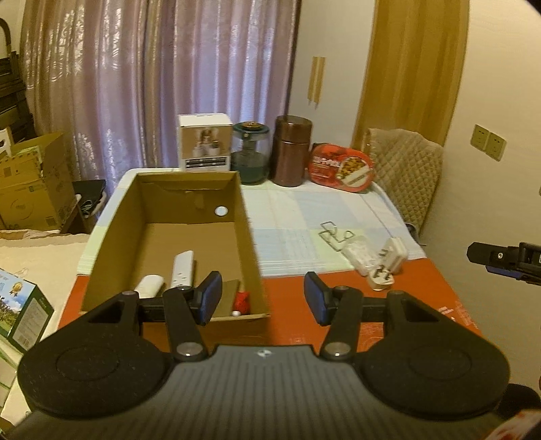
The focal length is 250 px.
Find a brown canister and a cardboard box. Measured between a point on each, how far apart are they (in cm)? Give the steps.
Brown canister: pixel (290, 153), depth ≈ 70.3 cm
Cardboard box: pixel (203, 136), depth ≈ 60.6 cm
Offset in the image plane ≈ 22.8 cm
Depth offset = 70.3 - 60.6 = 9.7 cm
Total distance = sqrt(offset in the image plane^2 + depth offset^2) = sqrt(22.8^2 + 9.7^2) = 24.8 cm
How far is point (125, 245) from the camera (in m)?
0.393
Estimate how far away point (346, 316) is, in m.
0.079
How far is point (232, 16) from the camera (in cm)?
112.2
